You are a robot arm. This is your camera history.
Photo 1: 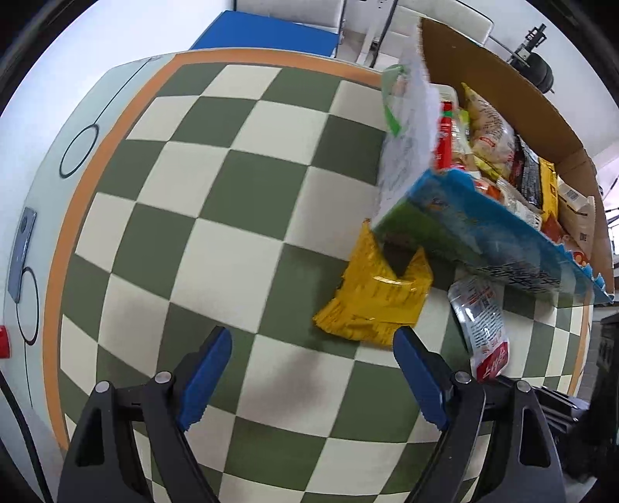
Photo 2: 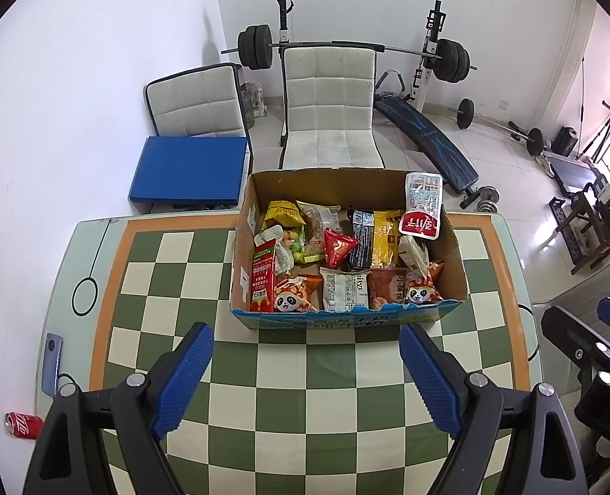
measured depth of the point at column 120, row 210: 0.787 m
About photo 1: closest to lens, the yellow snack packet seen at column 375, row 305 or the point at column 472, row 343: The yellow snack packet seen at column 375, row 305
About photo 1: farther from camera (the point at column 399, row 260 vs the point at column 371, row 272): The point at column 399, row 260
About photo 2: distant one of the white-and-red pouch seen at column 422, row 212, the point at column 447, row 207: The point at column 447, row 207
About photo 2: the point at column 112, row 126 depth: 0.673 m
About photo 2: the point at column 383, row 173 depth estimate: 0.449 m
